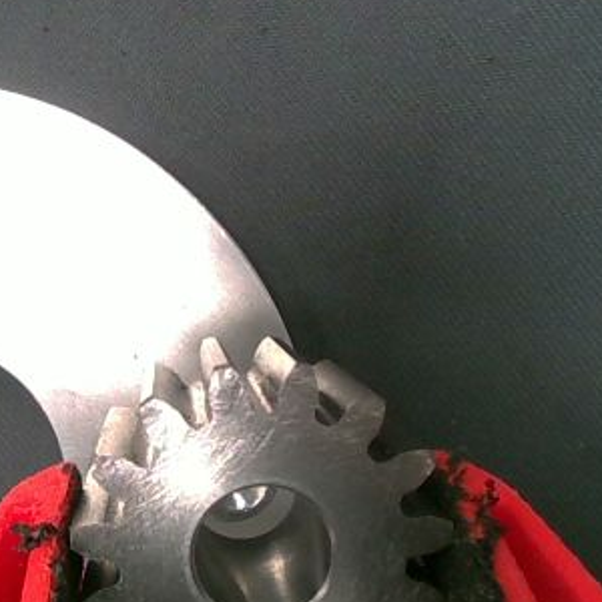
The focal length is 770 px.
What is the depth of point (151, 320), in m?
0.13
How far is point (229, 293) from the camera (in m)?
0.13
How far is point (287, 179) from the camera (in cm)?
13.6
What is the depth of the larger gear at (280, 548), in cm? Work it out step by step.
Physical size ~ 4.0 cm
Endpoints: (84, 483), (433, 599)
Apparent size = sqrt((433 - 84)**2 + (599 - 483)**2) = 368 px
Depth = focal length * physical size / apparent size = 770 * 4.0 / 368 = 8.4 cm
